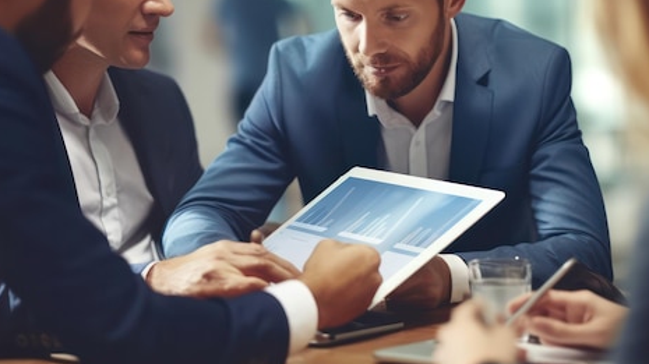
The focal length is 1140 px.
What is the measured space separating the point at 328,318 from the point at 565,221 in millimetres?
744

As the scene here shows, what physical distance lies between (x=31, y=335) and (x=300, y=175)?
861 mm

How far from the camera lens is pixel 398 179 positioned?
1995 mm

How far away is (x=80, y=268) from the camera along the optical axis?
53.7 inches

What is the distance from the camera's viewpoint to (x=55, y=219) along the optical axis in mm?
1365

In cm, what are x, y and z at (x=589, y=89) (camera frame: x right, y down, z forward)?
(174, -60, 751)

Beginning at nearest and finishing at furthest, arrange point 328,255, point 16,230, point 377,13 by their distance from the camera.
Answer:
1. point 16,230
2. point 328,255
3. point 377,13

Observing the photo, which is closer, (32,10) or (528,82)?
(32,10)

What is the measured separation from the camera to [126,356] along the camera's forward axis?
138cm

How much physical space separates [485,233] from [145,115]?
78 cm

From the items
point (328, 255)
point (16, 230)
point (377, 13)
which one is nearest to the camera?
point (16, 230)

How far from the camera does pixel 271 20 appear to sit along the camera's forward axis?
7683 millimetres

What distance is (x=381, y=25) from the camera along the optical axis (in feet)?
7.53

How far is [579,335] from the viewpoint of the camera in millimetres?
1499

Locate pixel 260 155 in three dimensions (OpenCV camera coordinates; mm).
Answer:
(-138, -57, 2462)

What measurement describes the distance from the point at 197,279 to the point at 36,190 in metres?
0.45

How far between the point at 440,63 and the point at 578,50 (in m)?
5.38

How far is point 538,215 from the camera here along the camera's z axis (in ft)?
7.32

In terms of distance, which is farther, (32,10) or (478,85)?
(478,85)

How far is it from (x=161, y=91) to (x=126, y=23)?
287mm

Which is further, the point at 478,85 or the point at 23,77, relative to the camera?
the point at 478,85

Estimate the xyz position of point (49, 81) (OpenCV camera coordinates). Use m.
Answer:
(-0.56, -0.20, 2.33)

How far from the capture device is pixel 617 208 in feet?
25.2
